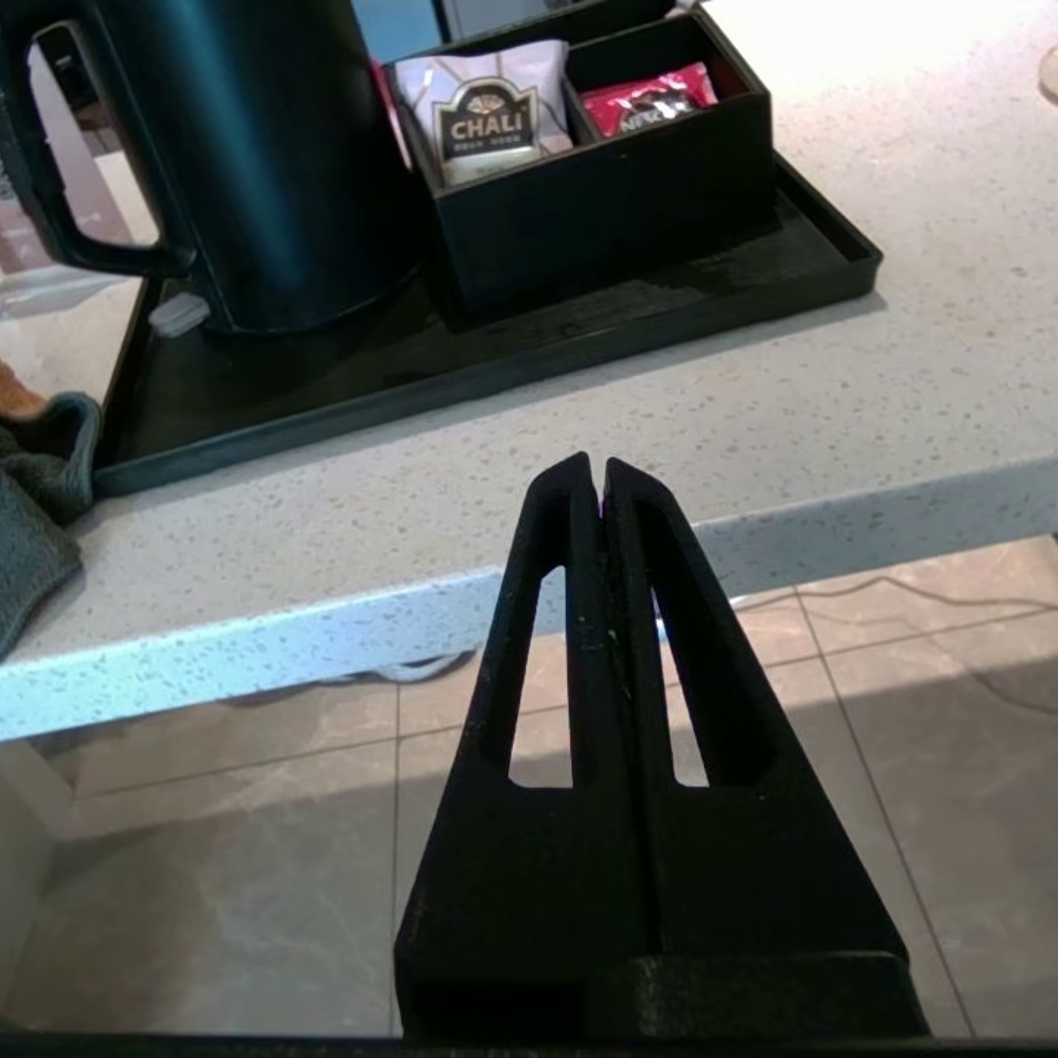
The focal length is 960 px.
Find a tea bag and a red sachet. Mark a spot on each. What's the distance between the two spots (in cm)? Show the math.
Tea bag: pixel (485, 97), depth ~ 48.4 cm
Red sachet: pixel (667, 105), depth ~ 49.9 cm
Offset in the image plane ~ 9.5 cm
Depth offset = 49.9 - 48.4 = 1.5 cm
Total distance = sqrt(offset in the image plane**2 + depth offset**2) = sqrt(9.5**2 + 1.5**2) = 9.6 cm
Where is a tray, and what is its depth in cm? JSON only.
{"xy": [224, 398], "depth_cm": 48.0}
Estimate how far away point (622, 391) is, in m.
0.42
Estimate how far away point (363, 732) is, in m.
1.43
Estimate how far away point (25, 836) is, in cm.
135.6
